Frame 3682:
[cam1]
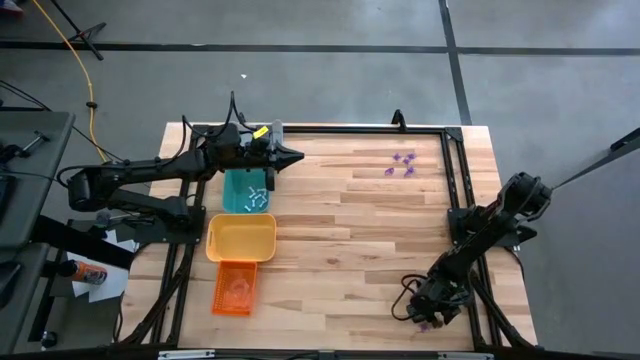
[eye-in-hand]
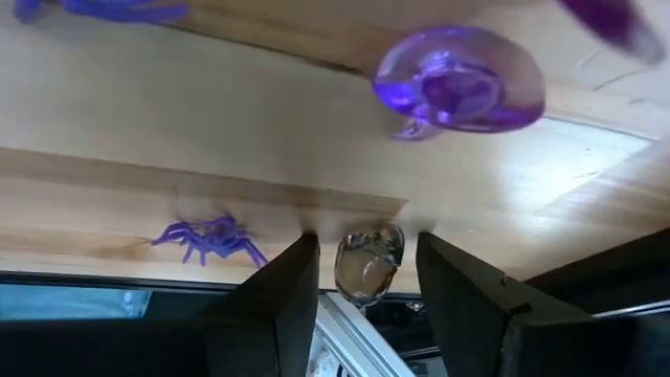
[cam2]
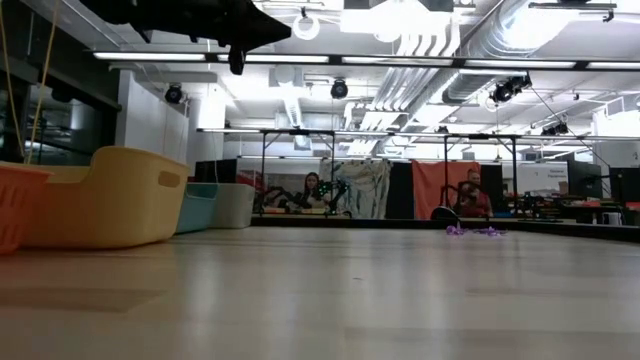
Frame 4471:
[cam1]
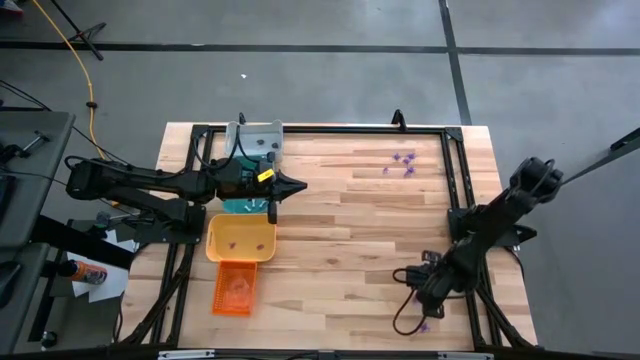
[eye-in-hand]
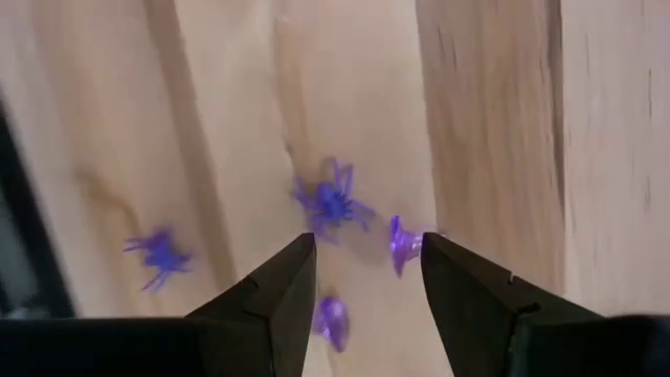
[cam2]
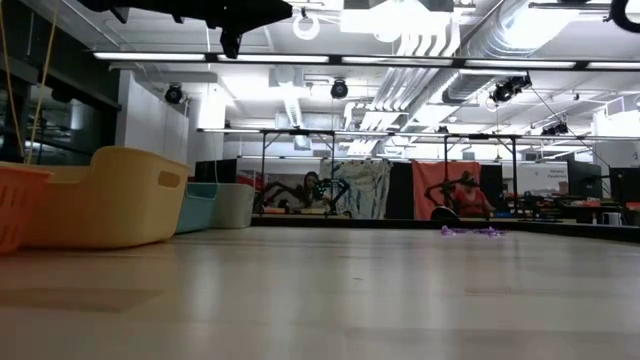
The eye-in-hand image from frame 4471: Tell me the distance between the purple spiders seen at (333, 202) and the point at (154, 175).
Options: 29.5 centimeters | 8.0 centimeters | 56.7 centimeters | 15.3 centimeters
8.0 centimeters
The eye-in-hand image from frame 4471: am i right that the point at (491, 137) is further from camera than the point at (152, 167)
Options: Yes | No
No
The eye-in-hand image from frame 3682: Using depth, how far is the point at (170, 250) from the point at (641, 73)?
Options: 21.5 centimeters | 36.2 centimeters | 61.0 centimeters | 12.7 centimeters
12.7 centimeters
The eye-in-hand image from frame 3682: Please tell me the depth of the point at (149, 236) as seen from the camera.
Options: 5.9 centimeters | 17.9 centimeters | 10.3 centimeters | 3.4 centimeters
10.3 centimeters
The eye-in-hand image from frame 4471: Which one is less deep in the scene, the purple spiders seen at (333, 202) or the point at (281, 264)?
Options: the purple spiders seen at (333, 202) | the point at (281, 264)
the point at (281, 264)
